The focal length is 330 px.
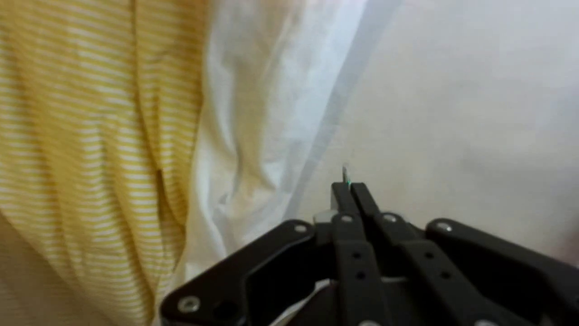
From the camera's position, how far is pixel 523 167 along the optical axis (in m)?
0.35

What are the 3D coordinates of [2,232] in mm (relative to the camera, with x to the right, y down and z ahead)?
(-319, 74, 367)

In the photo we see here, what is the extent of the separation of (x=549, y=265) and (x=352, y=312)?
0.07m

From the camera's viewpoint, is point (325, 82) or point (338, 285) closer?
point (338, 285)

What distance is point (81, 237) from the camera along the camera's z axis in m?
0.31

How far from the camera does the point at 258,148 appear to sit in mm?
284

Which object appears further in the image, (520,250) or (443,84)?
(443,84)

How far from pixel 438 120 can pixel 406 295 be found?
0.902 ft

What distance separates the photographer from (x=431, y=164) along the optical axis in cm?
34.8

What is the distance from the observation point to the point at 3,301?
413 millimetres

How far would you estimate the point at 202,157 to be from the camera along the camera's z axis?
0.29 m

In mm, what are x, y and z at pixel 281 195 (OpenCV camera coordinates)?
(-11, 30, 334)

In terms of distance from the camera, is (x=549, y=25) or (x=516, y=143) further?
(x=516, y=143)

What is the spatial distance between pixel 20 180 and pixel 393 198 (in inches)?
14.91

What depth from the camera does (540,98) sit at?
0.32m

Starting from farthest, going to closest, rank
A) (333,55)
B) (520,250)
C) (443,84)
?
1. (443,84)
2. (333,55)
3. (520,250)

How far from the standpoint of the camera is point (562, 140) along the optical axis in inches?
13.23

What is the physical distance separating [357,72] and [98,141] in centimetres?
24.3

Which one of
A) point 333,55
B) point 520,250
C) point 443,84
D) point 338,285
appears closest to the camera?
point 338,285

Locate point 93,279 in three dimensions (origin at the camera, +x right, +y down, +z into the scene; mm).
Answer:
(-193, 111, 324)

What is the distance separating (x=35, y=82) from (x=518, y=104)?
440 mm

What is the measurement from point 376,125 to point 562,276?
0.25m

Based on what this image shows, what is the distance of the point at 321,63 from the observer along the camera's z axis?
0.854 feet
